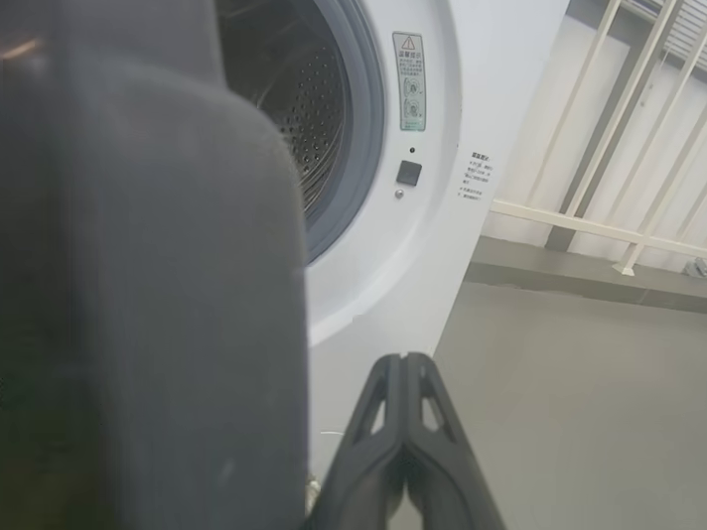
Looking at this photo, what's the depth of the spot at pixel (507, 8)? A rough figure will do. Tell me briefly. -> Roughly 390 millimetres.
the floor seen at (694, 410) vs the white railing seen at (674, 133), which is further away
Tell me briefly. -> I'd go with the white railing.
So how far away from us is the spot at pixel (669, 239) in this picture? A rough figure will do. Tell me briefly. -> Roughly 1598 millimetres.
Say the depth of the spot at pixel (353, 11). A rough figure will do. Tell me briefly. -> Around 380 millimetres.
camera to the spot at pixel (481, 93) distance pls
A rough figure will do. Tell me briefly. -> Approximately 427 millimetres.
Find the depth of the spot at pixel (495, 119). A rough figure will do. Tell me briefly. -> Estimated at 433 millimetres.
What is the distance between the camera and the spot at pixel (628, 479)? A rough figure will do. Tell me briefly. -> It's 816 millimetres away.
